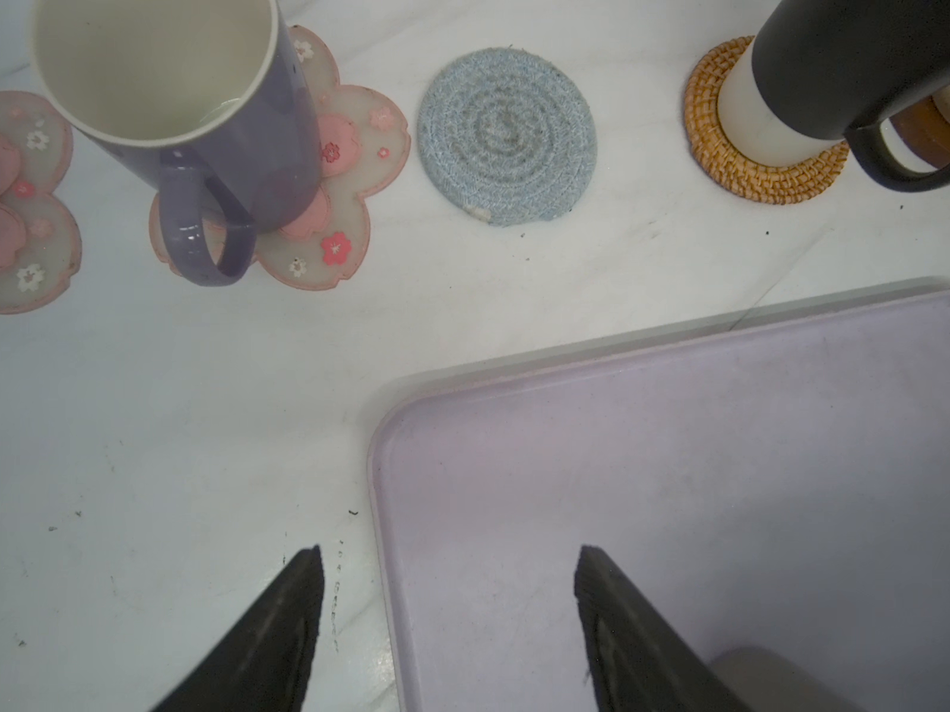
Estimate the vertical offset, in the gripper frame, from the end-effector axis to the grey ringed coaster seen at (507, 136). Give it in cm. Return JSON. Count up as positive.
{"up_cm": 8.5}
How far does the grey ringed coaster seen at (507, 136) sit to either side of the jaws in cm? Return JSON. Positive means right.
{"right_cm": 3.3}
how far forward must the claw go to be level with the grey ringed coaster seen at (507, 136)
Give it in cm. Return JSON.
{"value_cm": 20.2}
